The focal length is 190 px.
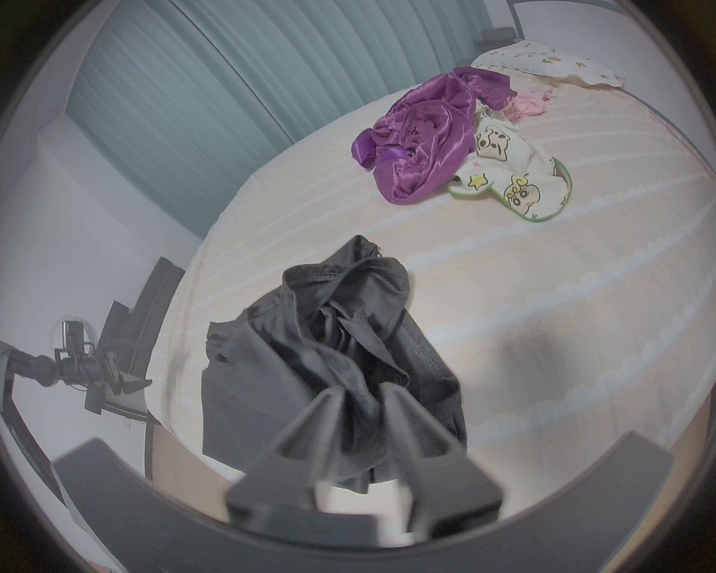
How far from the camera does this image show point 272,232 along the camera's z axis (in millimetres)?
386

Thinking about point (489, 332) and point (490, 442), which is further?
point (489, 332)

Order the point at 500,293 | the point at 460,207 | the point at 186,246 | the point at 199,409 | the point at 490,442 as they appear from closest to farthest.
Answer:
the point at 490,442
the point at 500,293
the point at 460,207
the point at 199,409
the point at 186,246

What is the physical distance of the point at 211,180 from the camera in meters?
1.377

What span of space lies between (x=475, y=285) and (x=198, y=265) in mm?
841

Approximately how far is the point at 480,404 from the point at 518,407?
27 mm

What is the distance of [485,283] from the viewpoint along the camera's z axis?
5.70 inches

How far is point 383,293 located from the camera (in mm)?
162

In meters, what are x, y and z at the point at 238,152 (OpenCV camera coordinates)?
(-0.965, -1.094, 1.218)

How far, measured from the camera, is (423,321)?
0.155m

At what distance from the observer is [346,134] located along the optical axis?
1.881 feet

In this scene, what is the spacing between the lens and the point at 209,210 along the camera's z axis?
5.356 feet

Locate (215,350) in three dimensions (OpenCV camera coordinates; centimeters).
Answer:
(-18.5, 8.3, 21.1)

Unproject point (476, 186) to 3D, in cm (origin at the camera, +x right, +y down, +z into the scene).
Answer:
(13.1, -11.1, 17.8)

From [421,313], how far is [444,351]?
0.122 feet

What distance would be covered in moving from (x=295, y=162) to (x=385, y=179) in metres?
0.599

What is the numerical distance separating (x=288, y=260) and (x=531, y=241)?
1.029 ft

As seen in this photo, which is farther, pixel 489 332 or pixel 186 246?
pixel 186 246

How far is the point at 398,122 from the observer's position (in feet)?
0.773

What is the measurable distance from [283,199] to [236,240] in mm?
183

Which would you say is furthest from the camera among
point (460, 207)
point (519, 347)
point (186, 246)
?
point (186, 246)

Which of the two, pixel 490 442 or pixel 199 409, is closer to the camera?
pixel 490 442

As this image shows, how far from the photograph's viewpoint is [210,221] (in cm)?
175.0
